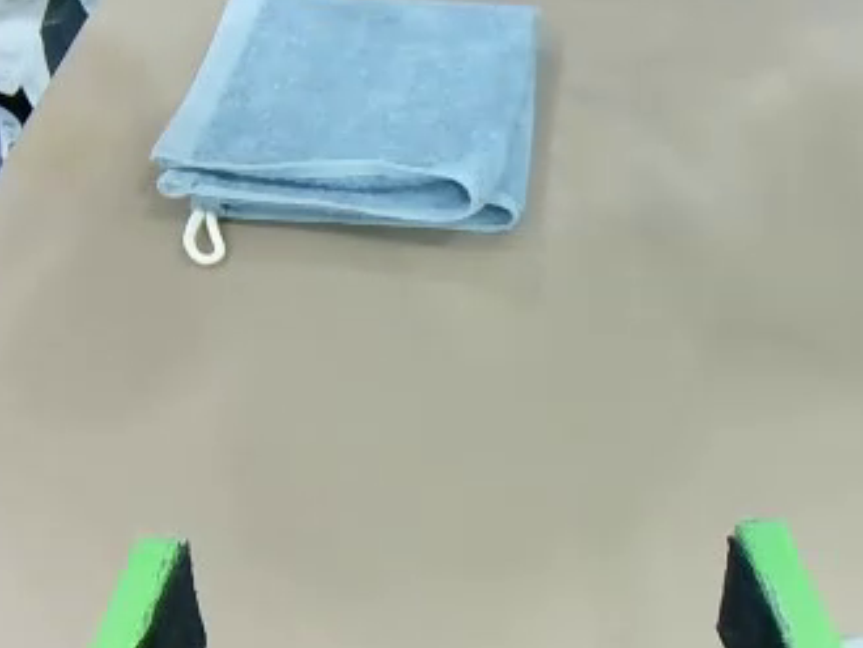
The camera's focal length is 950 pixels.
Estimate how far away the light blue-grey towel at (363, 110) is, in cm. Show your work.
True size ≈ 19.7 cm
Edges: (186, 96), (533, 125)
Apparent size = √((533 - 186)² + (125 - 96)²) = 348 px
Depth = focal length × true size / apparent size = 950 × 19.7 / 348 = 53.8 cm
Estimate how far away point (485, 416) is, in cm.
40.9
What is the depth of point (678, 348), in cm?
43.3
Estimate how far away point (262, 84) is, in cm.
52.9
